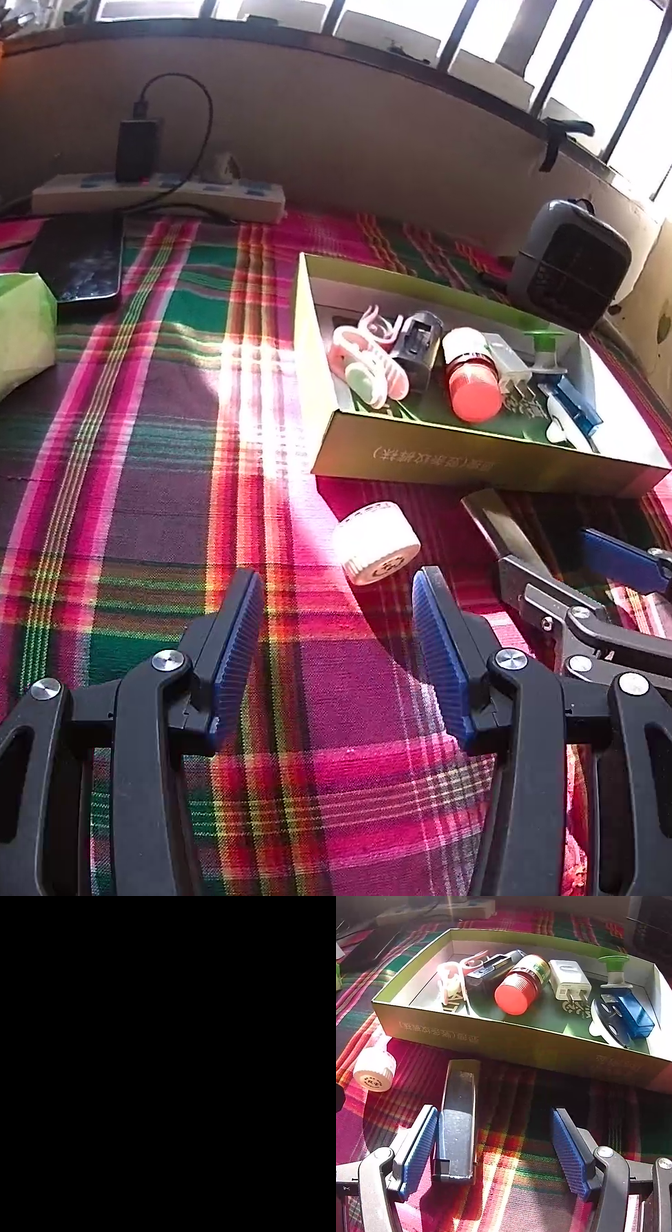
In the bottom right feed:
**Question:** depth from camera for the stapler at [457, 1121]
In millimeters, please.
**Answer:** 110 mm.

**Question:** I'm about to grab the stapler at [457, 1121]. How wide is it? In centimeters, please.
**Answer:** 2.0 cm.

